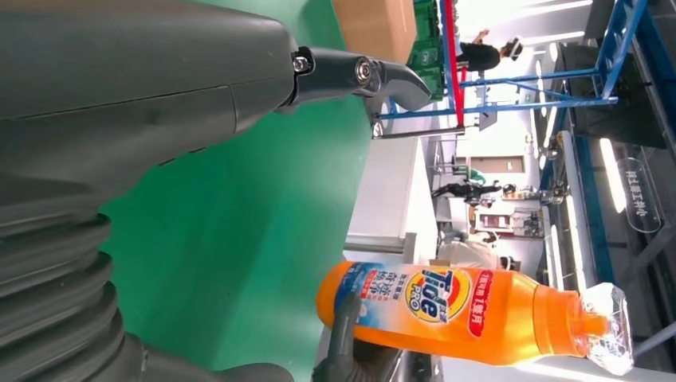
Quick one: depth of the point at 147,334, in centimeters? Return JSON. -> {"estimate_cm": 34.5}
